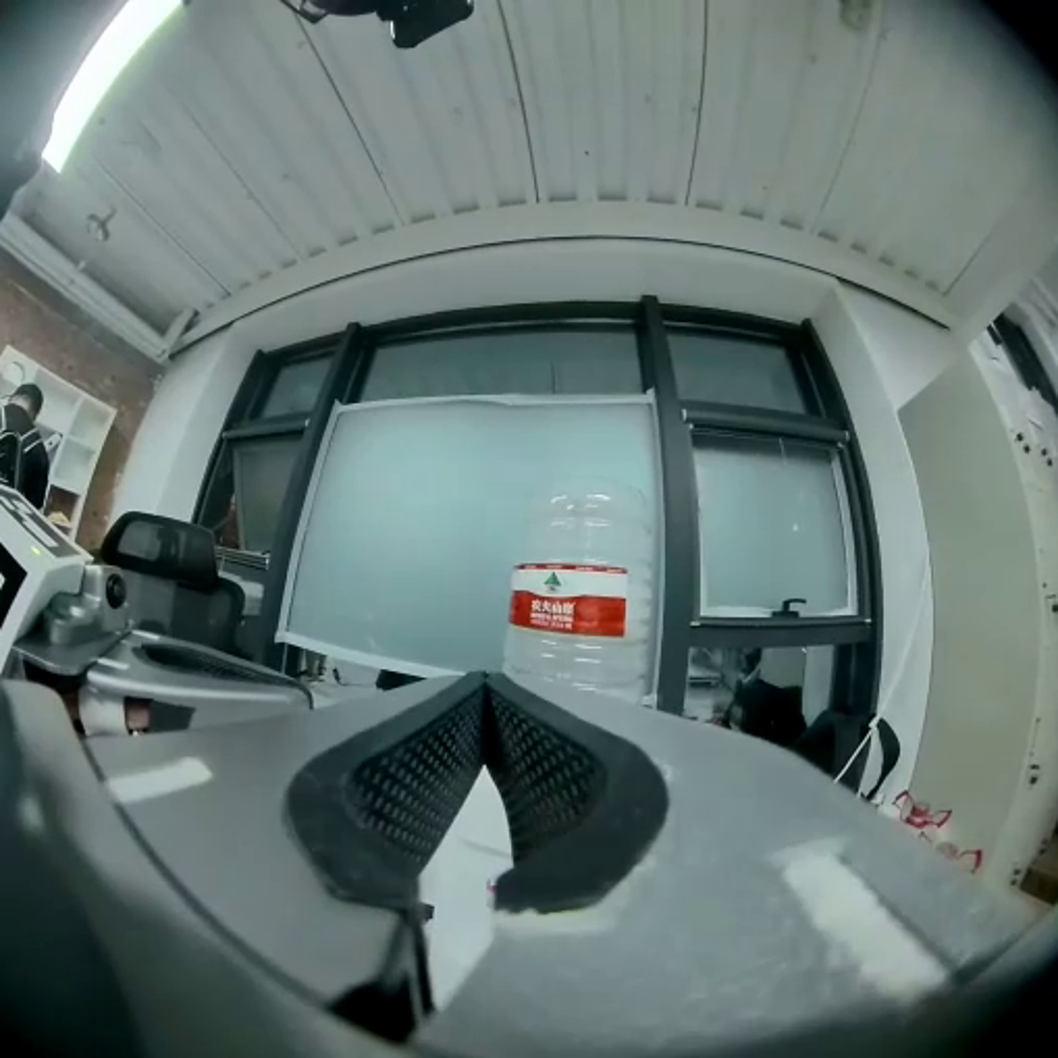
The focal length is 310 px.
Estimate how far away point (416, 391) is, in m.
1.557
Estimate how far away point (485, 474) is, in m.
1.280
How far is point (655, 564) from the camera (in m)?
1.027
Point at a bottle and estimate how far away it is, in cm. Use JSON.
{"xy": [580, 593], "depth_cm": 42.0}
